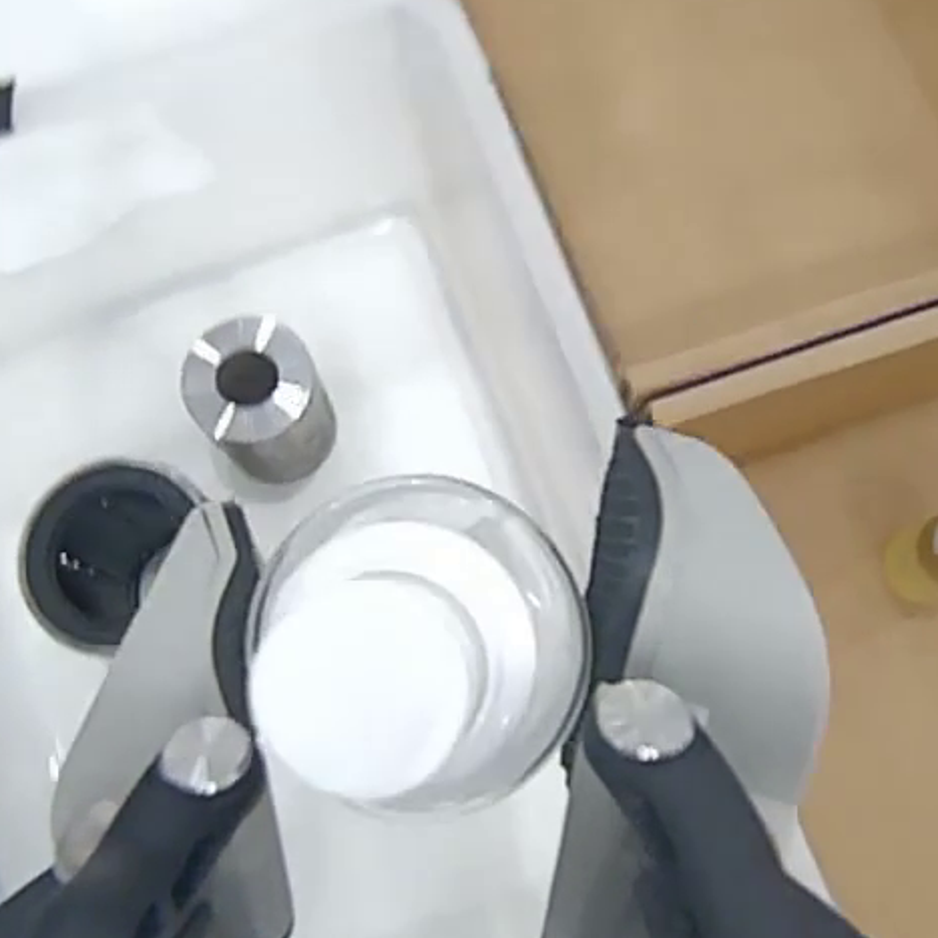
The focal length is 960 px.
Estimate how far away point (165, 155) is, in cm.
27.0
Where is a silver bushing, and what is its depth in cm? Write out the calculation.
Location: (256, 400)
Edges: (214, 445), (310, 350)
Span in pixels = sqrt((310 - 214)^2 + (445 - 350)^2) = 135 px
Physical span ≈ 3.8 cm
Distance from the camera = focal length * physical span / span in pixels = 960 * 3.8 / 135 = 27.0 cm
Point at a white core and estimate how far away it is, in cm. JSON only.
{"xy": [406, 673], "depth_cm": 9.6}
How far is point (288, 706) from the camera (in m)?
0.10
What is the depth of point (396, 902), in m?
0.28
